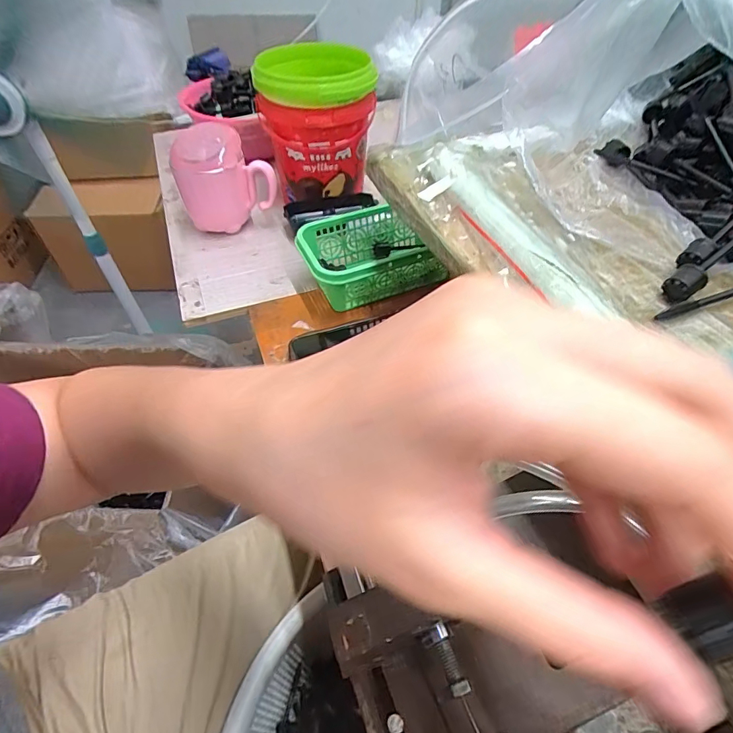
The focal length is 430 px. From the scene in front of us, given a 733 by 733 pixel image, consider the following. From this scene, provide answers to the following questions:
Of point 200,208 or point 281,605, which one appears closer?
point 281,605

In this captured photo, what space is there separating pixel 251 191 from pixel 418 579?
19.36 inches

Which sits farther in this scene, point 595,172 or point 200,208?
point 200,208

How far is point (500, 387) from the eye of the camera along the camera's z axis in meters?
0.07

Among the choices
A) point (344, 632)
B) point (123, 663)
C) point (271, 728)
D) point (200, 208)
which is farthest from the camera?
point (200, 208)

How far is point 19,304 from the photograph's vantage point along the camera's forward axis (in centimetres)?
88.7

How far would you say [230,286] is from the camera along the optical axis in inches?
18.41

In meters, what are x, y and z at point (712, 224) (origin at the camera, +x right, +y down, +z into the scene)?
(0.202, -0.082, 0.252)

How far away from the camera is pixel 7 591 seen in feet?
1.79

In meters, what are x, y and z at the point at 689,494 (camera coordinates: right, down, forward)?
(0.053, 0.021, 0.071)

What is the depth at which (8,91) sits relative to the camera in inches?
28.22

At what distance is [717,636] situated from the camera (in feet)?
0.29

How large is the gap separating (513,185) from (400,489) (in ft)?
0.90

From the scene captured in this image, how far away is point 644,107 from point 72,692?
65.0 centimetres

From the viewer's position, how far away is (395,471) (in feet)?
0.27

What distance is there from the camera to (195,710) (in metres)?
0.35

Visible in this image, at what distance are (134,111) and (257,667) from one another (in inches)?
67.20

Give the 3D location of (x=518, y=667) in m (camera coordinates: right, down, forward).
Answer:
(0.072, 0.143, 0.205)

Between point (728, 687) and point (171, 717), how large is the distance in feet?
1.20

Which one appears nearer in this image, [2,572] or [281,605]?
[281,605]

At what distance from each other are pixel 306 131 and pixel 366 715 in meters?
0.49

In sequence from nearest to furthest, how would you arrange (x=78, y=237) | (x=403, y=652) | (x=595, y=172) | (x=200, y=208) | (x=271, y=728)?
(x=403, y=652) → (x=595, y=172) → (x=271, y=728) → (x=200, y=208) → (x=78, y=237)

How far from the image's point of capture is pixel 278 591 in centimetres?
41.5
